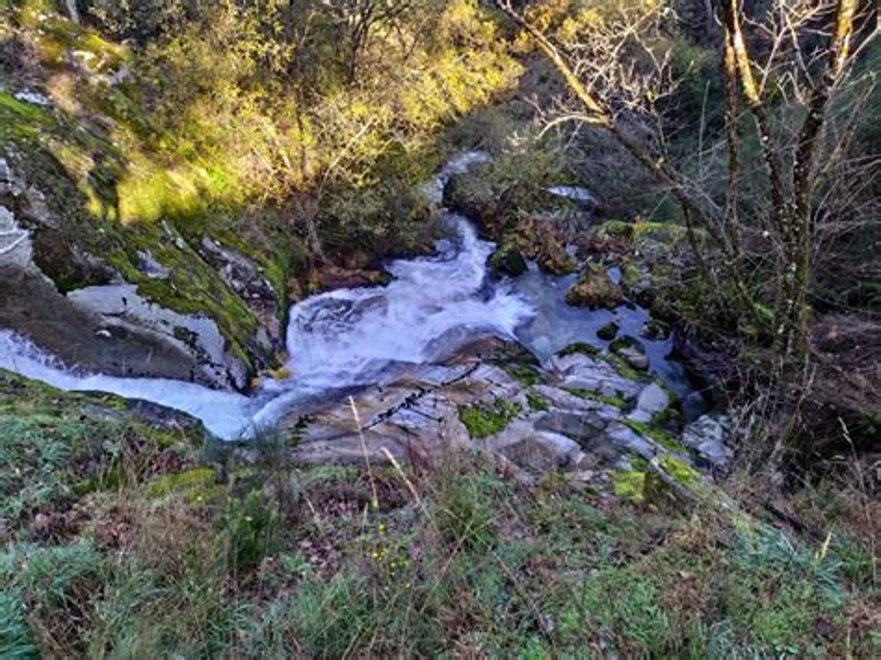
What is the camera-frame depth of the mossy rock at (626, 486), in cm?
492.0
